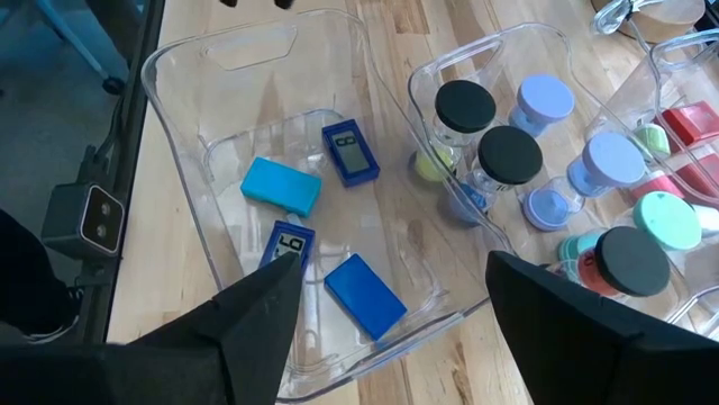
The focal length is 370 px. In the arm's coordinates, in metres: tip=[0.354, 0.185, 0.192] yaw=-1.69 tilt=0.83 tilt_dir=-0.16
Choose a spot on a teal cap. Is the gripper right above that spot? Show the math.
Teal cap: pixel (665, 215)
Spot straight below the gripper: (367, 342)
Gap right in the image ≈ 0.205 m
Gap up in the image ≈ 0.075 m
Image right, in the arm's axes = (cos(yaw), sin(yaw)) = (cos(-1.69), sin(-1.69)) = (-0.119, -0.993)
Image up, in the arm's axes = (-sin(yaw), cos(yaw)) = (0.993, -0.119)
Move = gap right · image right + gap up · image up = 0.205 · (-0.119, -0.993) + 0.075 · (0.993, -0.119) = (0.050, -0.212) m
New position = tip + move = (0.354, 0.185) + (0.050, -0.212) = (0.404, -0.027) m
Length of the move = √(0.050² + (-0.212)²) = 0.218 m
Lined up (within 0.02 m)? 0.218 ≥ 0.02, so no
